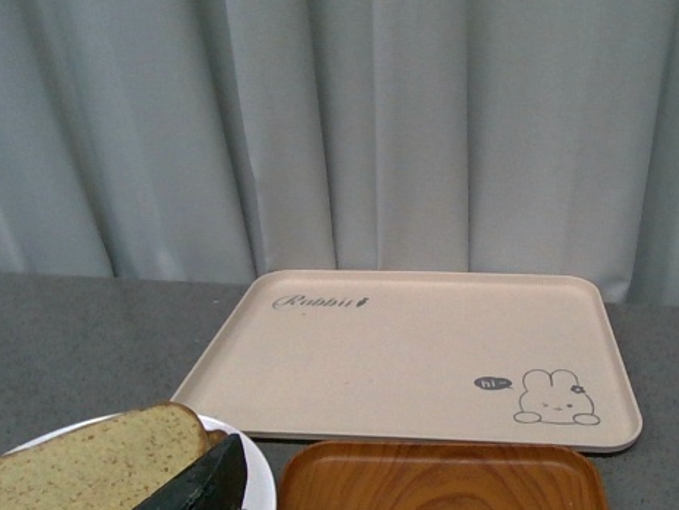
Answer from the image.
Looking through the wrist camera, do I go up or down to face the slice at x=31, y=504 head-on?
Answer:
The answer is down.
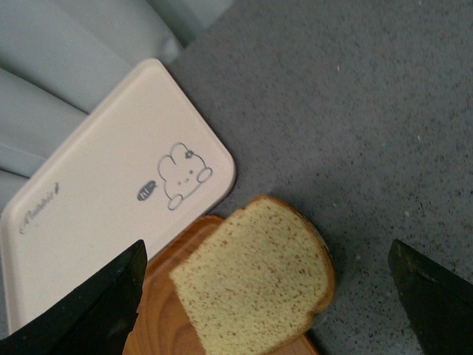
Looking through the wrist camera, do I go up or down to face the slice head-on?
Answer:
The answer is down.
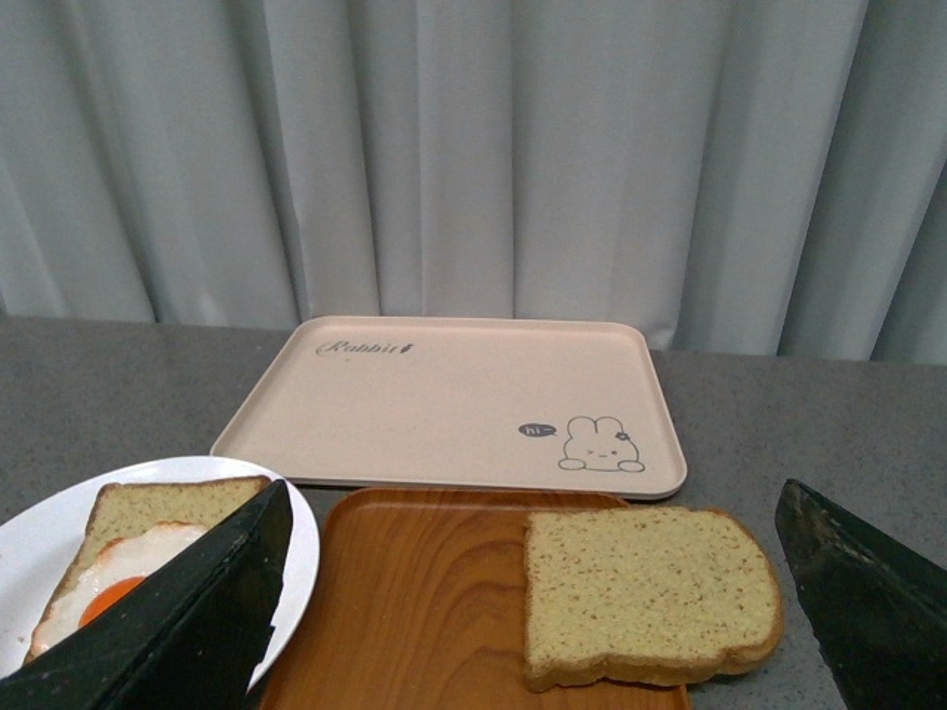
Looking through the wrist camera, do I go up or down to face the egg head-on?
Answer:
The answer is down.
